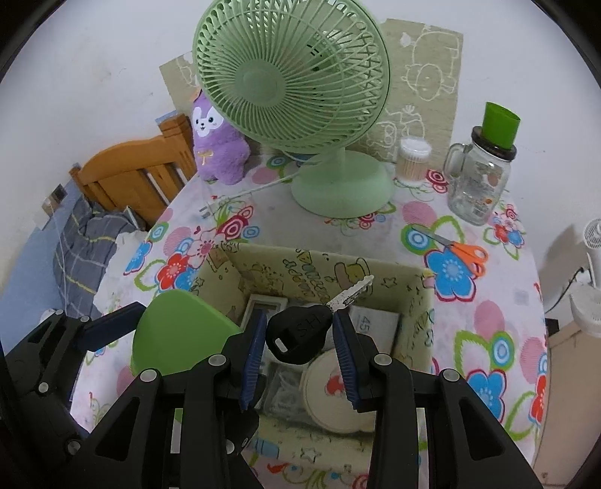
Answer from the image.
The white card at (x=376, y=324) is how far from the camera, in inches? 7.5 inches.
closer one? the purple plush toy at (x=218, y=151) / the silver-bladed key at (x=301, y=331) The silver-bladed key, it seems.
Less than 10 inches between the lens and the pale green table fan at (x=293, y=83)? Yes.
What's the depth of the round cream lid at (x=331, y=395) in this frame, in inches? The round cream lid at (x=331, y=395) sits about 6.1 inches away.
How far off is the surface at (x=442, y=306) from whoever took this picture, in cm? 23.3 centimeters from the camera.
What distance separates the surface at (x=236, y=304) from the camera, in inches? Its depth is about 9.5 inches.
